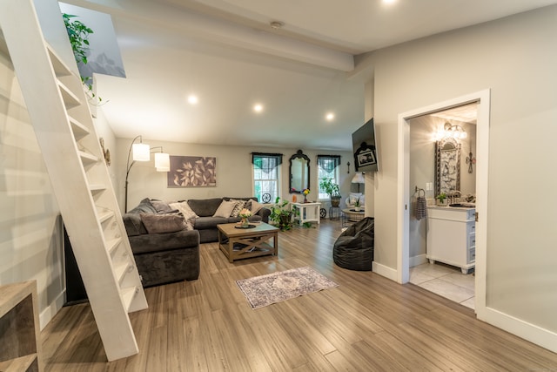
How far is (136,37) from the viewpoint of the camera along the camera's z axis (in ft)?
9.02

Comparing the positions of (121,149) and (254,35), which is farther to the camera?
(121,149)

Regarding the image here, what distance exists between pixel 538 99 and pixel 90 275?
343 cm

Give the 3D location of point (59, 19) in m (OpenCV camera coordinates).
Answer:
(-2.04, -1.55, 2.09)

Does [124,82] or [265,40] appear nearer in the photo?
[265,40]

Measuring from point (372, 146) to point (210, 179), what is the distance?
4.36m

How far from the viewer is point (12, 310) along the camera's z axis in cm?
108

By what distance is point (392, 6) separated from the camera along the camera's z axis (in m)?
1.87

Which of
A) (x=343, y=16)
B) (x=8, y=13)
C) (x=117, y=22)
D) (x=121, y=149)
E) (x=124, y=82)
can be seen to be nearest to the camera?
(x=8, y=13)

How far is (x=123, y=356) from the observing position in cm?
160

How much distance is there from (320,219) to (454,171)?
4118mm

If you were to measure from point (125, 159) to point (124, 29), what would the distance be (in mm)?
3387

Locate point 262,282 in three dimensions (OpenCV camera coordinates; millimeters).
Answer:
(-198, 1189, 2768)

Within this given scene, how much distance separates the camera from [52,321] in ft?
6.53

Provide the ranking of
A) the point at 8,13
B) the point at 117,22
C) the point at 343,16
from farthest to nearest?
the point at 117,22, the point at 343,16, the point at 8,13

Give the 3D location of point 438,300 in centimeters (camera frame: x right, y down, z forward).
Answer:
(165, 119, 233)

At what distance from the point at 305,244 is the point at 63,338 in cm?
348

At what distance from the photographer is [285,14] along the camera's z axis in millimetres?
2072

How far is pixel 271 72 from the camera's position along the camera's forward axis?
364 centimetres

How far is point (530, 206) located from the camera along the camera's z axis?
5.68ft

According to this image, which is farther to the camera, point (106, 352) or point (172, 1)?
point (172, 1)

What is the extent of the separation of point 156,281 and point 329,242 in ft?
10.2

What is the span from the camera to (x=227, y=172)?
6273 millimetres
